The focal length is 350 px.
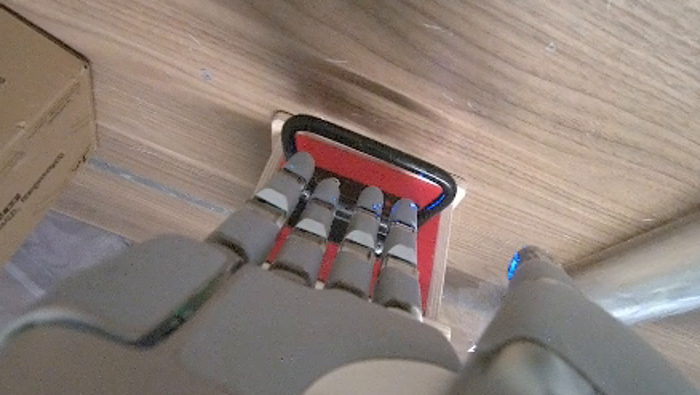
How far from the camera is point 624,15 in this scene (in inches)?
5.75

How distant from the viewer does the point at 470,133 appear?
22.2cm

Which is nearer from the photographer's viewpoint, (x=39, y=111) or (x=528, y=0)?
(x=528, y=0)

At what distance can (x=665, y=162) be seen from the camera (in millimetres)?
196

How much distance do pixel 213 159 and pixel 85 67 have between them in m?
0.108

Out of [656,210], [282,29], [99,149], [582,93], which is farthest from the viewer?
[99,149]

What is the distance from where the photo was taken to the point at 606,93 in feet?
0.574

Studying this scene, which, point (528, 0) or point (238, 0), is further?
point (238, 0)

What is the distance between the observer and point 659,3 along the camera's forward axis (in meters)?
0.139

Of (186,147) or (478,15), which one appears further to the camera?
(186,147)

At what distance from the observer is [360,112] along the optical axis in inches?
9.26

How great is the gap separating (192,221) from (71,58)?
0.249 m

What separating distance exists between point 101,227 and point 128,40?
0.494 m

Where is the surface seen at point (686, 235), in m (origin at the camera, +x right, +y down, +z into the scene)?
(0.217, 0.023, 0.217)

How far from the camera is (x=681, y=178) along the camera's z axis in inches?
7.91

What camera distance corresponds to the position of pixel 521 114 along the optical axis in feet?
0.654

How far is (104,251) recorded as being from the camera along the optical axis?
62.0 cm

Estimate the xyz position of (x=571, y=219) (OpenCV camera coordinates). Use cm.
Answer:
(16.8, 1.6, 26.0)

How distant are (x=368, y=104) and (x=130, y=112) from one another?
21.7cm

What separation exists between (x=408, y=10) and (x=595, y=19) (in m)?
0.082

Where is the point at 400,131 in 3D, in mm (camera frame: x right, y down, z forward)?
(35, -41, 239)

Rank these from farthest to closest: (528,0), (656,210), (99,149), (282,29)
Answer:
(99,149)
(656,210)
(282,29)
(528,0)

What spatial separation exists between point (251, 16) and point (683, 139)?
24.2cm
